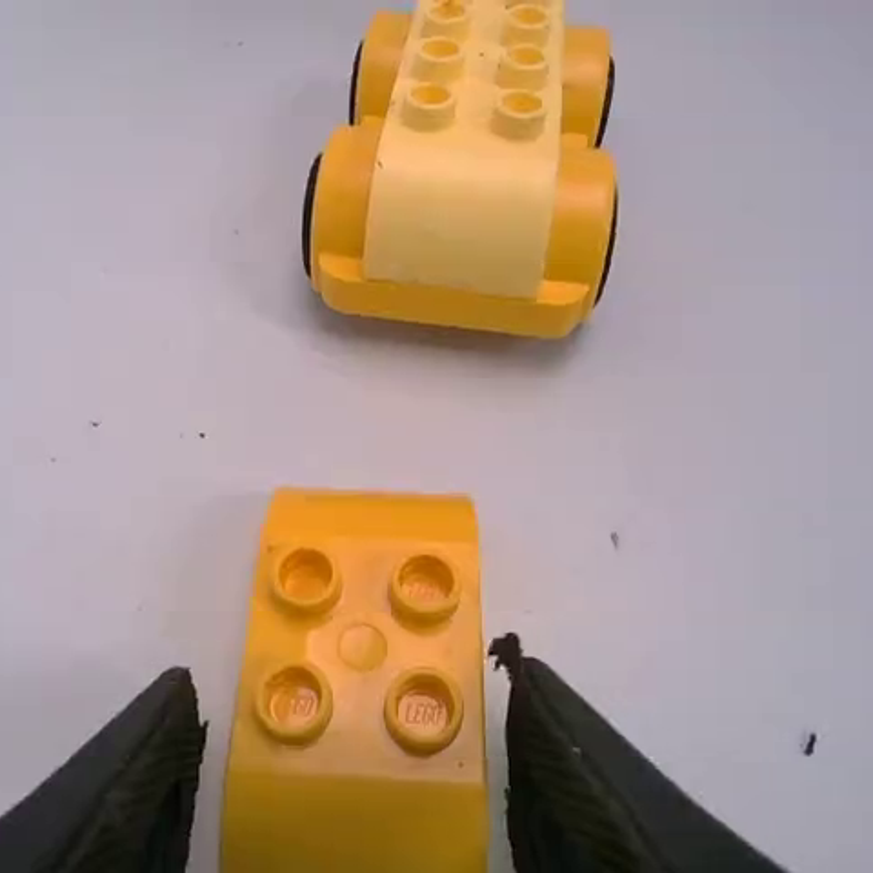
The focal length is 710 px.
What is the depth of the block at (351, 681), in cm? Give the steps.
Physical span ≈ 2.8 cm
Opposite edges: (240, 681), (481, 681)
Span in the image = 481 - 240 = 241 px
Distance = focal length · physical span / span in the image = 710 · 2.8 / 241 = 8.2 cm
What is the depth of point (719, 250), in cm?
16.6
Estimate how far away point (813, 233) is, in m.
0.168
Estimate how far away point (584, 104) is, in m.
0.151
